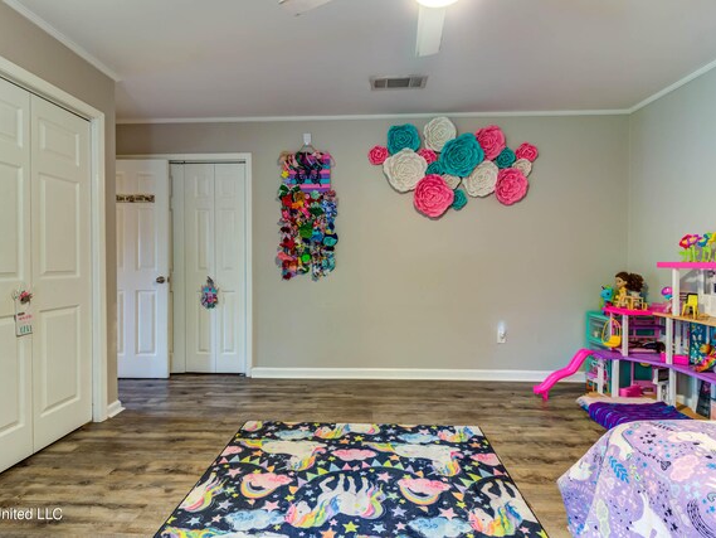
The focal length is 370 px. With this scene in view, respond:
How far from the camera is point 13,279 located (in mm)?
1968

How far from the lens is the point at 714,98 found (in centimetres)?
252

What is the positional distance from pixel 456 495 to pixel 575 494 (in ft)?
1.73

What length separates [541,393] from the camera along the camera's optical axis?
3.03 meters

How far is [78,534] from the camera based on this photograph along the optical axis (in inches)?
59.5

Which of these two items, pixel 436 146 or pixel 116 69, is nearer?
pixel 116 69

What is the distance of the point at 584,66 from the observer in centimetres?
251

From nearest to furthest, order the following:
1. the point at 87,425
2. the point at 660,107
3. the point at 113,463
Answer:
1. the point at 113,463
2. the point at 87,425
3. the point at 660,107

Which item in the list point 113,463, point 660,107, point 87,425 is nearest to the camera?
point 113,463

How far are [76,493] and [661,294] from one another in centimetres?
408

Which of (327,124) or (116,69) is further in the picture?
(327,124)

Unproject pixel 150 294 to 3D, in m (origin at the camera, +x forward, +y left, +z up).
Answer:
(3.46, 1.93, -0.23)

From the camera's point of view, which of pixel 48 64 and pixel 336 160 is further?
pixel 336 160

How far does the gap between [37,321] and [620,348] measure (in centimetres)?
395

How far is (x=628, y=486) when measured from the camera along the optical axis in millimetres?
1156

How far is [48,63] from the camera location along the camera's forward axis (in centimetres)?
214

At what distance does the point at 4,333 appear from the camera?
1917 mm

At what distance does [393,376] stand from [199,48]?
115 inches

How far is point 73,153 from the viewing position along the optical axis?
2.36 meters

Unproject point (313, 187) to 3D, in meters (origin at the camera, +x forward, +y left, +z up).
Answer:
(3.42, 0.41, 0.75)

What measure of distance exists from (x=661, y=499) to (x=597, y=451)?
345 millimetres

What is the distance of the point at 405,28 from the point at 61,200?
2290 millimetres

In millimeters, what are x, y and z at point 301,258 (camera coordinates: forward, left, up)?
(3442, 524, 94)
